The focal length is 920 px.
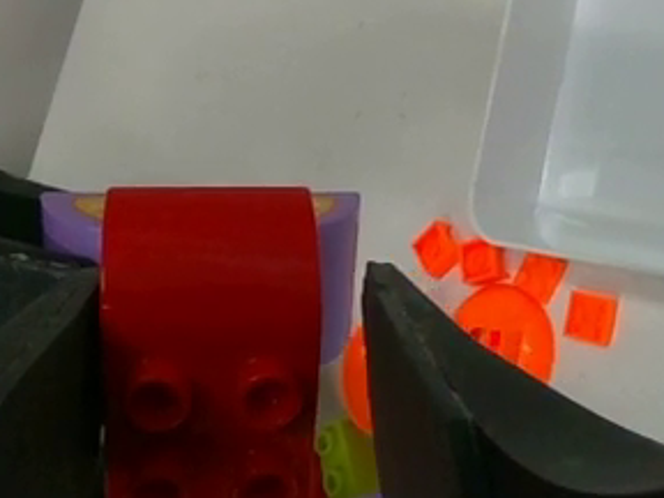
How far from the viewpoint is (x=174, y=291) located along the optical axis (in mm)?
127

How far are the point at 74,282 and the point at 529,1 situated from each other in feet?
0.753

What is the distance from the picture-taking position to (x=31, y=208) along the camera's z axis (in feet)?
0.621

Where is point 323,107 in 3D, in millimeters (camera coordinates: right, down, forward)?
(-4, -69, 437)

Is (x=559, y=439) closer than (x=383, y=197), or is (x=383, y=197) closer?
(x=559, y=439)

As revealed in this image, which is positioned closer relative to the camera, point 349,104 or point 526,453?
point 526,453

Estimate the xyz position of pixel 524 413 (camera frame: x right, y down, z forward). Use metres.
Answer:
(0.018, 0.015, 0.088)

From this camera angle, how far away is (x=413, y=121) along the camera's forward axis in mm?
391

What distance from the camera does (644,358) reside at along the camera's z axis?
29.8 centimetres

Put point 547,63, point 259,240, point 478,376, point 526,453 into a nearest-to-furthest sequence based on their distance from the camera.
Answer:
point 526,453 < point 478,376 < point 259,240 < point 547,63

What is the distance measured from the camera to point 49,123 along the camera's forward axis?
0.680 m

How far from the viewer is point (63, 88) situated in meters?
0.670

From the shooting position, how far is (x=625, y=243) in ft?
1.007

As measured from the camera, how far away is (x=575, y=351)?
31.6cm

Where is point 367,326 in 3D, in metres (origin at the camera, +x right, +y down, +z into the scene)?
(0.005, 0.012, 0.147)

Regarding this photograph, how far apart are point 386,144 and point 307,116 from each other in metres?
0.060

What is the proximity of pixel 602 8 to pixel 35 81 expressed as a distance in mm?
545

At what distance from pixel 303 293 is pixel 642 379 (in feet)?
0.655

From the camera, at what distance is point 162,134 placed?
54.7cm

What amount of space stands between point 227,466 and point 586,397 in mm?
201

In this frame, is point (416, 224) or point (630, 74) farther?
point (416, 224)

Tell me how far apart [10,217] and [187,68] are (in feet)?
1.195

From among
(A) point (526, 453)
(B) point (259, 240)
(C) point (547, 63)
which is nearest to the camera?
(A) point (526, 453)
